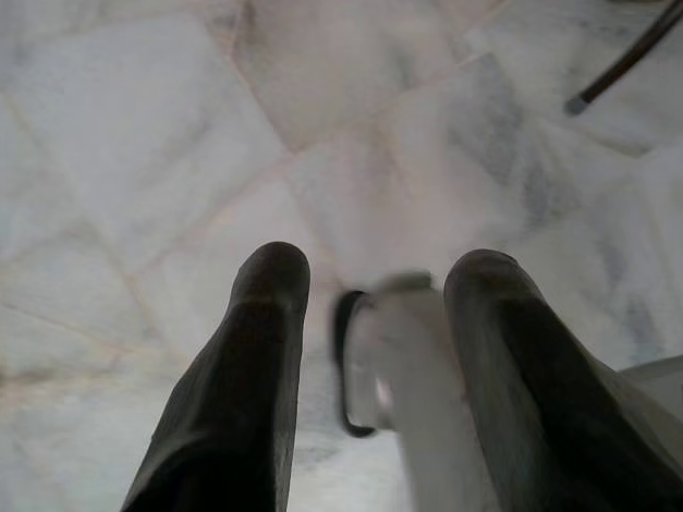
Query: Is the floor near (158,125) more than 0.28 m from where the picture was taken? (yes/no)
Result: yes
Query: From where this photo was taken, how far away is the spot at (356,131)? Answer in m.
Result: 0.64 m.
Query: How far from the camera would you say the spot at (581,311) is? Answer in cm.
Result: That's 65 cm.
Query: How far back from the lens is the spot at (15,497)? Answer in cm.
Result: Estimated at 61 cm.
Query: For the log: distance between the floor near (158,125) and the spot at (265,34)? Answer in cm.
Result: I'd say 20 cm.
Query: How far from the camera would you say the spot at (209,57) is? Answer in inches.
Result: It's roughly 25 in from the lens.
